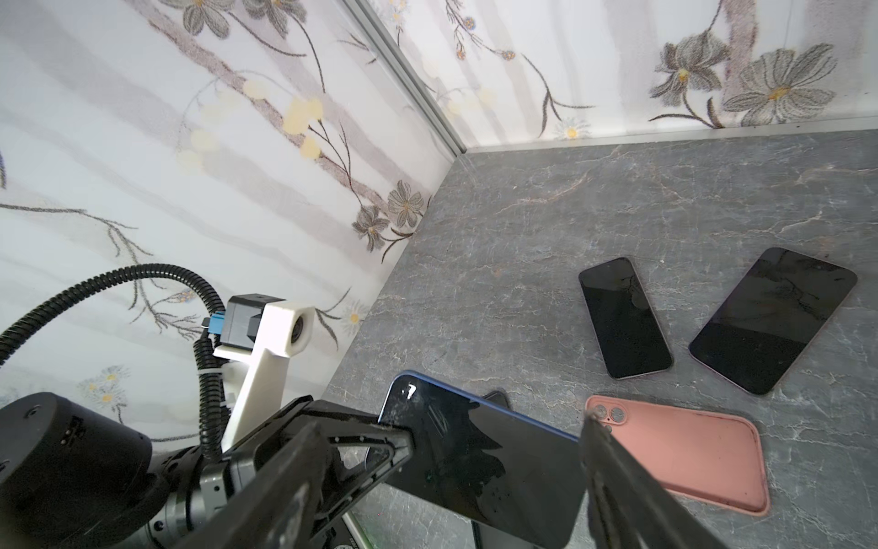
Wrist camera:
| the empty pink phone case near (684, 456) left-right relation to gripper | right |
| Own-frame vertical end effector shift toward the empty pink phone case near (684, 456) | down |
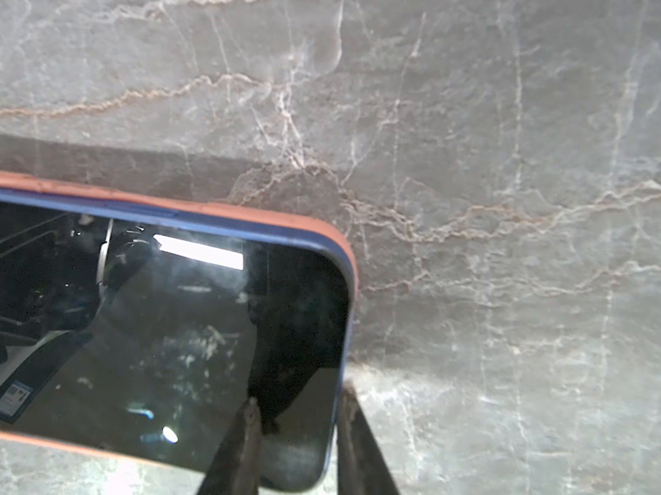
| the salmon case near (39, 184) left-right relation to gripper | left |
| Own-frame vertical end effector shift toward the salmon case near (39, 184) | up |
